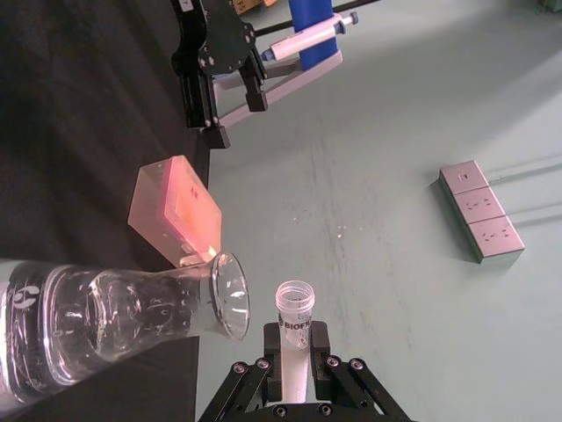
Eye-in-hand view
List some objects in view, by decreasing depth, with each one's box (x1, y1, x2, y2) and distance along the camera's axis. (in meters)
1. power outlet strip: [439, 161, 524, 263]; 0.745 m
2. white cylindrical tube: [262, 12, 358, 61]; 0.526 m
3. pink plastic box: [128, 156, 221, 267]; 0.346 m
4. clear glass flask: [0, 252, 249, 417]; 0.160 m
5. white cylindrical tube: [276, 280, 315, 403]; 0.134 m

